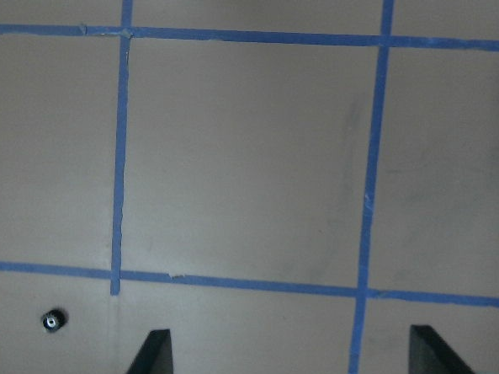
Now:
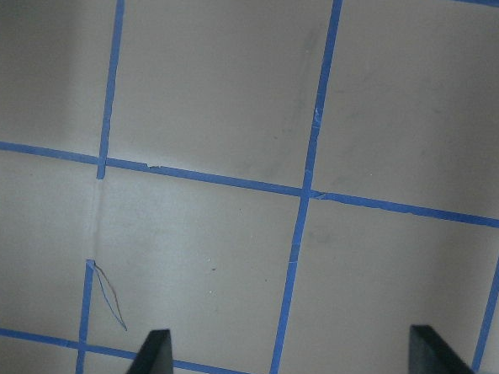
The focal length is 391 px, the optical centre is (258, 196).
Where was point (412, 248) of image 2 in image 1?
[496, 347]
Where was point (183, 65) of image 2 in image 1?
[202, 156]
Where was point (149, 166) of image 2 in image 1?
[171, 276]
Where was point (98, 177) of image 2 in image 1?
[112, 293]
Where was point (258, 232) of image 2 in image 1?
[308, 342]
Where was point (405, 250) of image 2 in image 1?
[487, 350]
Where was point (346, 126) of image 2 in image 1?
[404, 211]
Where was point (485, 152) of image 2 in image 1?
out of view
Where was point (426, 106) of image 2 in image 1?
out of view
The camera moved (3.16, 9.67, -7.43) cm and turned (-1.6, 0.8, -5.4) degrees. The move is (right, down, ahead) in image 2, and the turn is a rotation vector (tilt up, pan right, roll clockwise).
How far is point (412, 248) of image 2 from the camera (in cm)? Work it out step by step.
Same point in image 1: (496, 347)
Lens distortion: small
Without the rotation = (496, 347) rotated by (1.6, -0.8, 5.4) degrees = (472, 354)
Parallax in y = 354 - 248 = 106 px
Pixels from centre = 354 - 196 = 158 px
Depth = (focal length · move down - pixels from centre · move ahead) / parallax = (391 · 9.67 - 158 · (-7.43)) / 106 = (3780.97 - (-1173.94)) / 106 = 4954.91 / 106 = 46.7 cm
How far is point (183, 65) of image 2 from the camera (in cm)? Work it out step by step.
Same point in image 1: (202, 156)
Lens distortion: small
Without the rotation = (202, 156) rotated by (1.6, -0.8, 5.4) degrees = (201, 139)
Parallax in y = 139 - 65 = 74 px
Pixels from centre = 139 - 196 = -57 px
Depth = (focal length · move down - pixels from centre · move ahead) / parallax = (391 · 9.67 - (-57) · (-7.43)) / 74 = (3780.97 - 423.51) / 74 = 3357.46 / 74 = 45.4 cm
